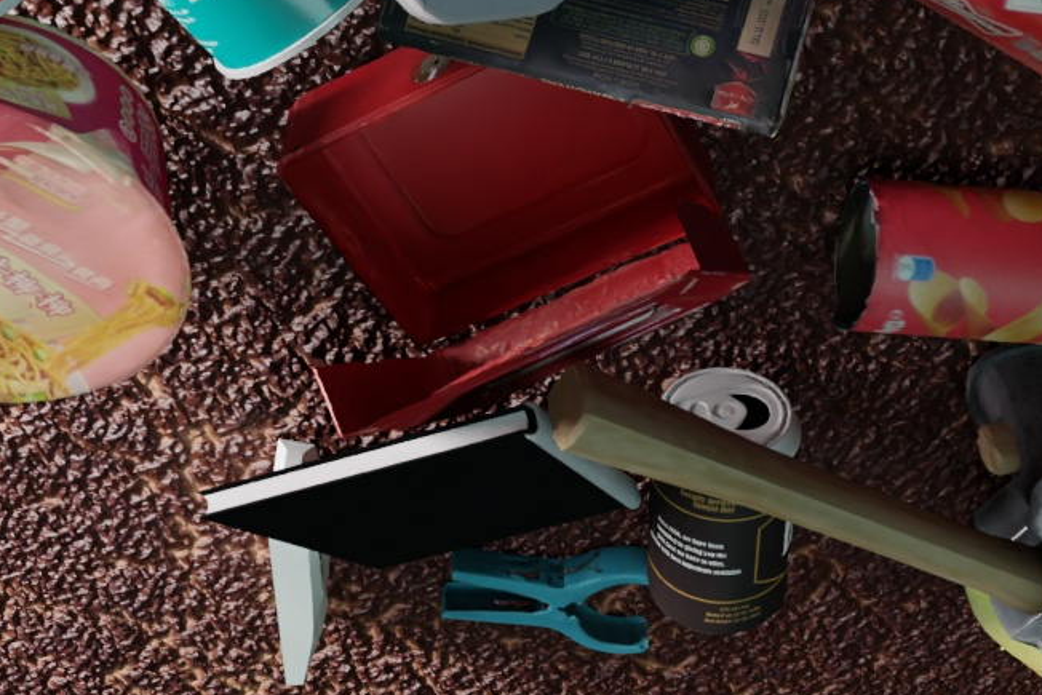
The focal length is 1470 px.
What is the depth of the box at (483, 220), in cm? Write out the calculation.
Endpoints: (312, 369), (716, 196)
Real span ≈ 18.1 cm
Span in pixels = √((716 − 312)² + (369 − 196)²) = 439 px
Depth = focal length × real span / span in pixels = 1470 × 18.1 / 439 = 60.6 cm
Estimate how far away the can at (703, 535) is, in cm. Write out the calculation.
Endpoints: (733, 368), (711, 633)
Real span ≈ 13.2 cm
Span in pixels = √((733 − 711)² + (633 − 368)²) = 266 px
Depth = focal length × real span / span in pixels = 1470 × 13.2 / 266 = 72.9 cm
